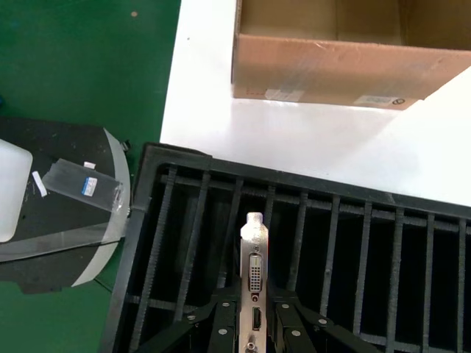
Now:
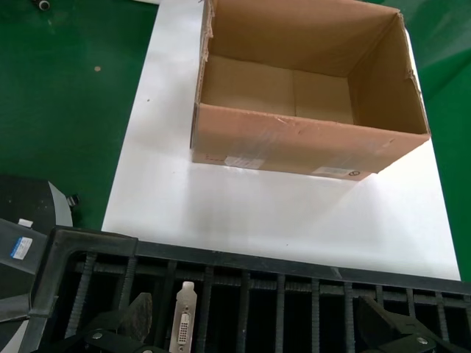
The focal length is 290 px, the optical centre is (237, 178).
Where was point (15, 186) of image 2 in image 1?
[77, 133]
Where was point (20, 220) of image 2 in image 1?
[85, 163]
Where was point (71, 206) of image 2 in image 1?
[125, 150]
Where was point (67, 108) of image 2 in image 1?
[110, 57]
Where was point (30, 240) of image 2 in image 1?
[95, 179]
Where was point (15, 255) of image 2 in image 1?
[85, 192]
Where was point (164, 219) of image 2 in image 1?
[210, 152]
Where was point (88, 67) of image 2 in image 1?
[126, 12]
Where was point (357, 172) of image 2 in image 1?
[401, 100]
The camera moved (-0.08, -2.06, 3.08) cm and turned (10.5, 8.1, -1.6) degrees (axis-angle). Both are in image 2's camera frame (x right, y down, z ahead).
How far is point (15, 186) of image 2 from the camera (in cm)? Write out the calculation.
In image 1: (77, 133)
Lens distortion: small
Corrected for the turn = (77, 133) rotated by (-10.5, -8.1, 1.6) degrees = (22, 179)
Disparity in x = 22 - 15 = 7 px, too small to triangulate
Estimated depth: about 82.1 cm
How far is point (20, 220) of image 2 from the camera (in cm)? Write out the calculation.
In image 1: (85, 163)
Lens distortion: small
Corrected for the turn = (85, 163) rotated by (-10.5, -8.1, 1.6) degrees = (27, 212)
Disparity in y = 212 - 220 = -8 px, too small to triangulate
Estimated depth: about 78.9 cm
